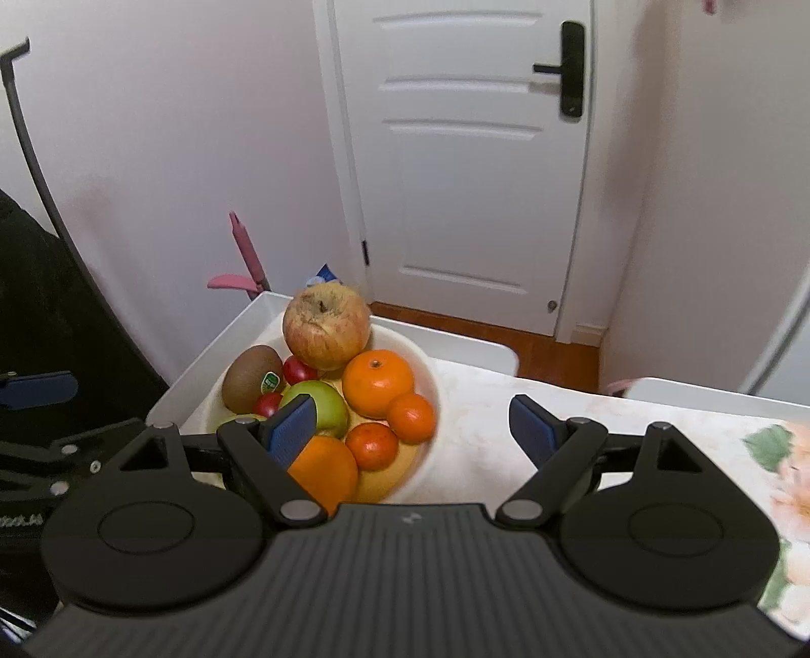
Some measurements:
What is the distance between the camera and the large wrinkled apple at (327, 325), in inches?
10.9 inches

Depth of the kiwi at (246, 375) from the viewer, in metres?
0.284 metres

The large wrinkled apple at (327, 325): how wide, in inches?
2.8 inches

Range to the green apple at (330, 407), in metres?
0.257 metres

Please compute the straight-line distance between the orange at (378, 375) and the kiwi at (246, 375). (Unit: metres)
0.109 metres

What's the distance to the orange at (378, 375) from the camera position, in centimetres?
28.0 centimetres

